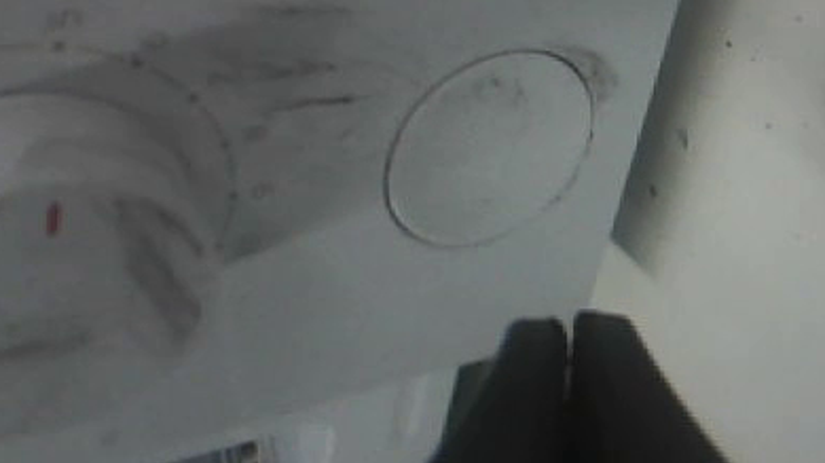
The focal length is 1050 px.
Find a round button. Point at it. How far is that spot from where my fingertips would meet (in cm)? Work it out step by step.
Where the fingertips would meet: at (563, 397), depth ≈ 12.0 cm
Round button: at (489, 151), depth ≈ 15.9 cm
Forward = object depth − fingertip depth = 15.9 − 12.0 = 3.9 cm
Right of the fingertips ≈ -1.1 cm
Down from the fingertips ≈ -2.7 cm
Distance = √(forward² + right² + down²) = √(3.9² + (-1.1)² + (-2.7)²) = 4.9 cm
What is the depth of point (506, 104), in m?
0.155
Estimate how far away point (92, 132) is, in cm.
11.4
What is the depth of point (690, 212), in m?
0.196
